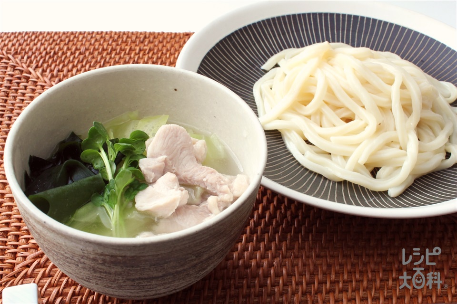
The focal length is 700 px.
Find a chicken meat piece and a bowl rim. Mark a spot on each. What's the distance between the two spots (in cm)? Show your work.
Chicken meat piece: pixel (187, 161), depth ≈ 38.9 cm
Bowl rim: pixel (129, 240), depth ≈ 31.3 cm
Difference across the image ≈ 4.1 cm
Depth difference = 38.9 − 31.3 = 7.6 cm
Distance = √(difference across the image² + depth difference²) = √(4.1² + 7.6²) = 8.6 cm
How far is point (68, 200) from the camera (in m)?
0.353
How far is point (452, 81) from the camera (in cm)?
57.2
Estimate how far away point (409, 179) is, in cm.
49.6
